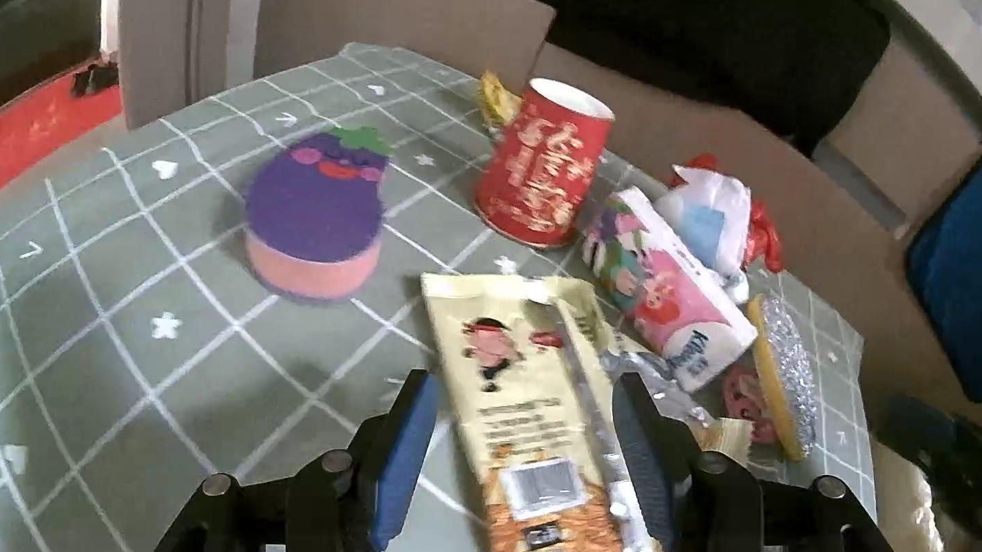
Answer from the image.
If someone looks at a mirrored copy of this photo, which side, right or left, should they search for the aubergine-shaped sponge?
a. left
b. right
b
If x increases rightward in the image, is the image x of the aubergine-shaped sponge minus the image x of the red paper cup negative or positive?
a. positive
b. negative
b
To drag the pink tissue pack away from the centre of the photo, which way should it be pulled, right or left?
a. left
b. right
b
